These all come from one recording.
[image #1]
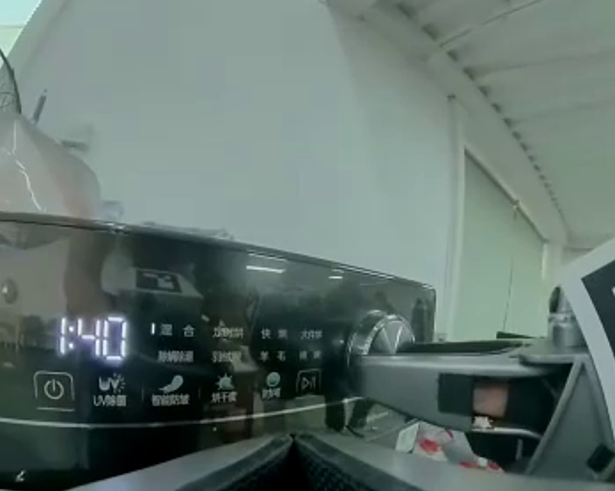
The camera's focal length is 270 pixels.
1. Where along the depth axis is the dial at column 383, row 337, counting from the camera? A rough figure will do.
~7 in
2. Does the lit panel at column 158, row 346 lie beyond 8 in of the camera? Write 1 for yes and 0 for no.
0
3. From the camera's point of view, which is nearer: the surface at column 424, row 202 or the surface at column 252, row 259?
the surface at column 252, row 259
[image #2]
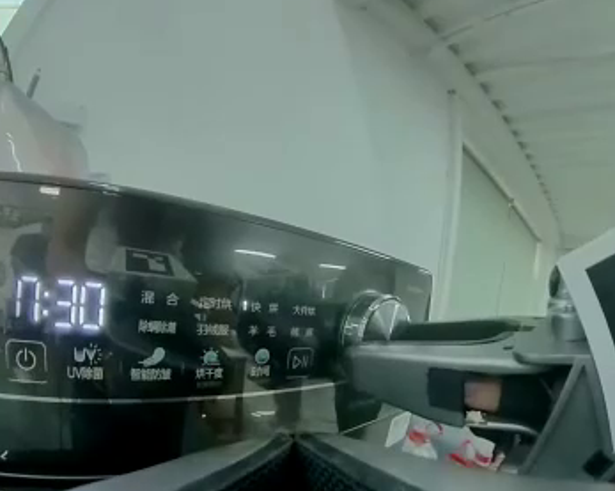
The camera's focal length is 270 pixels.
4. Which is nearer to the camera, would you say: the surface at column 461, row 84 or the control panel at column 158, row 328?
the control panel at column 158, row 328
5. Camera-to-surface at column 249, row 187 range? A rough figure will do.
~36 in
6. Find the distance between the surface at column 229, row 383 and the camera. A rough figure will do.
~4 in
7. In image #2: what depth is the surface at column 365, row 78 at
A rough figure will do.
~50 in
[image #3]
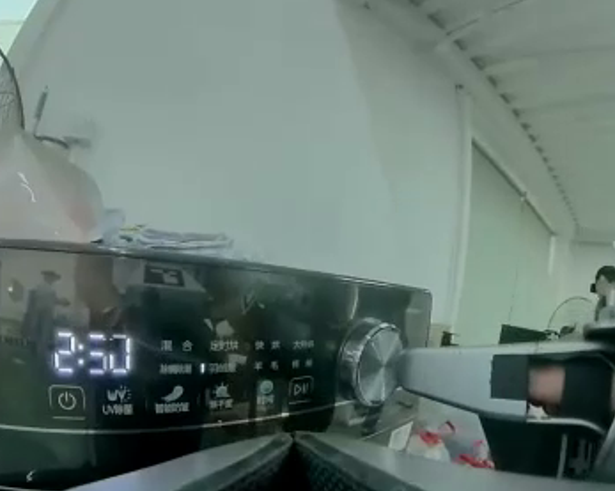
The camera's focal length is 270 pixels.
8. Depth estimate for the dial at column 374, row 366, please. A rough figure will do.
~7 in
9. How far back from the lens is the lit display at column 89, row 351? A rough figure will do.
~4 in
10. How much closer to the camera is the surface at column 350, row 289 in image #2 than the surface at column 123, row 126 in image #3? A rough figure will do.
21 in
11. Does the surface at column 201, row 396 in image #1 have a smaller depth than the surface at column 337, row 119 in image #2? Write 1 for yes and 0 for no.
1
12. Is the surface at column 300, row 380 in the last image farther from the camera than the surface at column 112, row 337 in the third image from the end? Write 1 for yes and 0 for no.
1
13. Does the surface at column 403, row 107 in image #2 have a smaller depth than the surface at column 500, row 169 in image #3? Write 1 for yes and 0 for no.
1
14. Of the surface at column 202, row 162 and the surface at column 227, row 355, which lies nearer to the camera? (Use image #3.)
the surface at column 227, row 355
